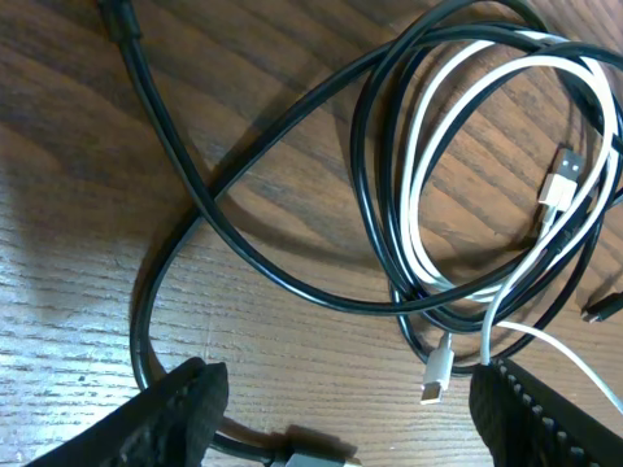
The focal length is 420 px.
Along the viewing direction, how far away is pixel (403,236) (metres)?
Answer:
0.145 m
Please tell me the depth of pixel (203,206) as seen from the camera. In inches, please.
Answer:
4.6 in
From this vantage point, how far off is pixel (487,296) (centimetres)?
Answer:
17.6 cm
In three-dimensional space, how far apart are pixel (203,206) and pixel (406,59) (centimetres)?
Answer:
7.9 cm
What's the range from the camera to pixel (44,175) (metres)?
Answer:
0.104 m
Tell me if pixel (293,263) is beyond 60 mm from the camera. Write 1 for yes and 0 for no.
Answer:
1
